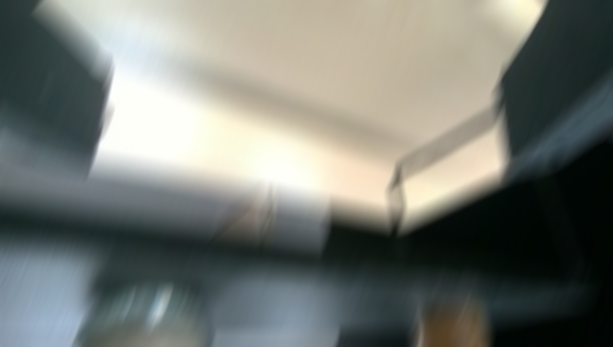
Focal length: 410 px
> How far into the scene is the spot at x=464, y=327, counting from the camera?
0.342 m
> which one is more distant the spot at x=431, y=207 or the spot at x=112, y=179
the spot at x=112, y=179
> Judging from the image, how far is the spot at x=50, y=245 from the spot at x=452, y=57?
0.280 m
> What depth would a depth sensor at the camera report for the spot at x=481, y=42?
0.298 m
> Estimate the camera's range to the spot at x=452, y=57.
0.310 m
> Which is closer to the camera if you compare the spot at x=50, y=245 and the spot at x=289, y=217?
the spot at x=50, y=245
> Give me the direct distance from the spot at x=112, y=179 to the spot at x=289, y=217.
0.734 m
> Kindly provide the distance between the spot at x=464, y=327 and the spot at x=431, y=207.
0.244 m
